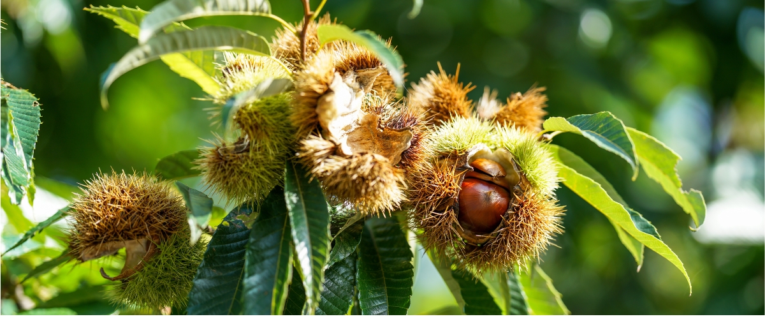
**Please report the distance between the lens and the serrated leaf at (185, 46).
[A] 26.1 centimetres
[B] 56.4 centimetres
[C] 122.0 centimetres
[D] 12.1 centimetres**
[A]

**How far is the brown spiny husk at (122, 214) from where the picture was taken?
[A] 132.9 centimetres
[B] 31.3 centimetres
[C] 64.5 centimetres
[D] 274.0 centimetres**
[B]

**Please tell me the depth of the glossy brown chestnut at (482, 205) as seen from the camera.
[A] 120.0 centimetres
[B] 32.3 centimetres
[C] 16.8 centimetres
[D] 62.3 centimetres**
[B]

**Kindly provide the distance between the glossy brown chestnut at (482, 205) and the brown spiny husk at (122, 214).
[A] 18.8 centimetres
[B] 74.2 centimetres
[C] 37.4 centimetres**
[A]

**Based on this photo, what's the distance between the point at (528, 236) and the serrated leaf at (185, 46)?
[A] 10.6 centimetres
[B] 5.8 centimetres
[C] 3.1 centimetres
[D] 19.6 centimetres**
[D]

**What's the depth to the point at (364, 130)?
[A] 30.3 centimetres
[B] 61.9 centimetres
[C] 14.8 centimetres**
[A]

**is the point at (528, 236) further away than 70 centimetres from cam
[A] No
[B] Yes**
[A]

